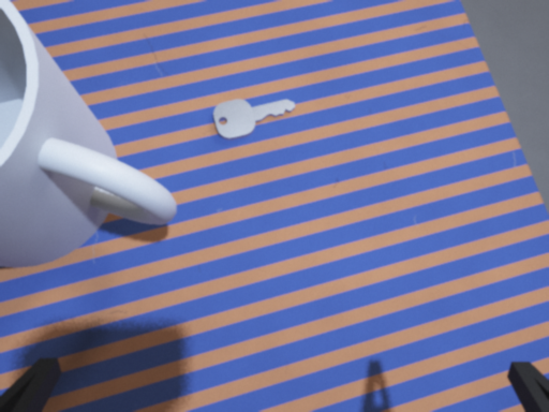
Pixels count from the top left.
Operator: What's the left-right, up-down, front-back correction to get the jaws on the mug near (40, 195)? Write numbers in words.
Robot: eight centimetres left, then two centimetres up, then five centimetres forward
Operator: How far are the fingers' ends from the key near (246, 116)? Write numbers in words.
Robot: thirteen centimetres
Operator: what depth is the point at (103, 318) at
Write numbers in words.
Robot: twenty centimetres
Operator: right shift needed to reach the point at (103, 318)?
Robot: no
